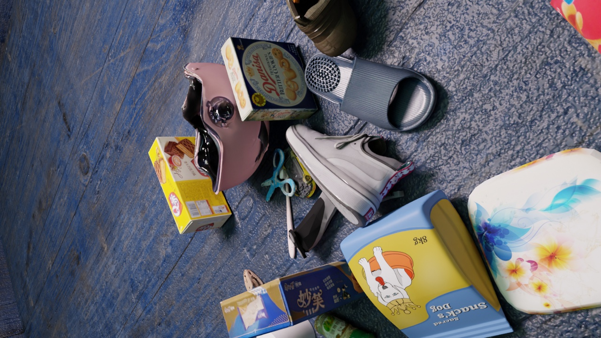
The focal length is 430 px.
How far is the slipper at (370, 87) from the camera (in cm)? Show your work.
Opposite edges: (304, 78), (434, 107)
Real size parallel to the image plane ≈ 21.3 cm
Size in pixels = √((434 − 304)² + (107 − 78)²) = 133 px
Distance from the camera = focal length × real size / size in pixels = 430 × 21.3 / 133 = 68.9 cm
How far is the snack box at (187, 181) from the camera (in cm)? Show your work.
Opposite edges: (171, 137), (207, 229)
Real size parallel to the image plane ≈ 22.9 cm
Size in pixels = √((207 − 171)² + (229 − 137)²) = 99 px
Distance from the camera = focal length × real size / size in pixels = 430 × 22.9 / 99 = 99.5 cm
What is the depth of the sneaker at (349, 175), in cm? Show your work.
Opposite edges: (289, 126), (379, 204)
Real size parallel to the image plane ≈ 19.8 cm
Size in pixels = √((379 − 289)² + (204 − 126)²) = 119 px
Distance from the camera = focal length × real size / size in pixels = 430 × 19.8 / 119 = 71.5 cm
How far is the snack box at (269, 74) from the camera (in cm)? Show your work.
Opposite edges: (226, 41), (316, 111)
Real size parallel to the image plane ≈ 20.5 cm
Size in pixels = √((316 − 226)² + (111 − 41)²) = 114 px
Distance from the camera = focal length × real size / size in pixels = 430 × 20.5 / 114 = 77.3 cm
